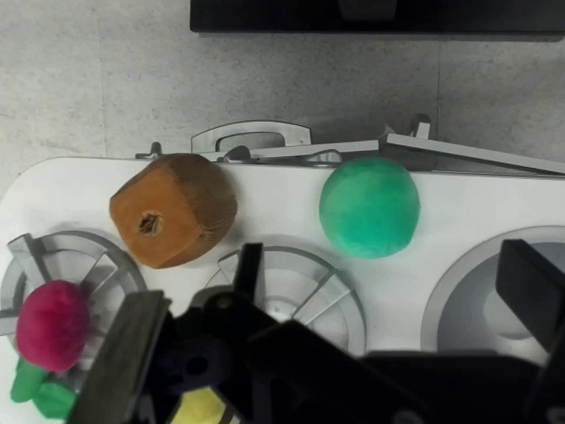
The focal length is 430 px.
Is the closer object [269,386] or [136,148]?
[269,386]

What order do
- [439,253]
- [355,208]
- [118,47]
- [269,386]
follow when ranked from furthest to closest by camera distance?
1. [118,47]
2. [439,253]
3. [355,208]
4. [269,386]

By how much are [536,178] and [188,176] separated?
0.777 ft

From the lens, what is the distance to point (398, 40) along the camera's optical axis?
0.705 metres

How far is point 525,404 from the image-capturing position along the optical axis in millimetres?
71

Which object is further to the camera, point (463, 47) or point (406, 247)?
point (463, 47)

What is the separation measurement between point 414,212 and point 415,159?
13.2 cm

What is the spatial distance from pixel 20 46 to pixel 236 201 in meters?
0.761

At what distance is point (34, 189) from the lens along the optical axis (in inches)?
14.38

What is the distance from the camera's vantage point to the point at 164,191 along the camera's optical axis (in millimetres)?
279

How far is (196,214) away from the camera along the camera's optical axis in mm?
280

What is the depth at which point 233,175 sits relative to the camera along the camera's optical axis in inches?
13.18

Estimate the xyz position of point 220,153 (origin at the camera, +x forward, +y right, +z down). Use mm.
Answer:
(437, -61, -59)

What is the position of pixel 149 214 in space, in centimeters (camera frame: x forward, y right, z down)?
(28.3, -8.5, 0.1)

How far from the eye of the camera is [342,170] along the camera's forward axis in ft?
0.941

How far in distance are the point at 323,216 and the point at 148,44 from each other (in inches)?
25.63

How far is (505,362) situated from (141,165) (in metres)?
0.323

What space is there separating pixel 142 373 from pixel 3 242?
0.352 m

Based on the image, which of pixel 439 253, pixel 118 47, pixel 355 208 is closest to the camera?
pixel 355 208

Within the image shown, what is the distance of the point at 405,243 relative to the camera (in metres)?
0.279

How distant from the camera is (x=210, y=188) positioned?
302 millimetres

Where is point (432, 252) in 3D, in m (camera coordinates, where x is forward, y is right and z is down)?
(0.306, 0.108, 0.030)

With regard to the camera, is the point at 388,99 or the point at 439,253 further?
the point at 388,99
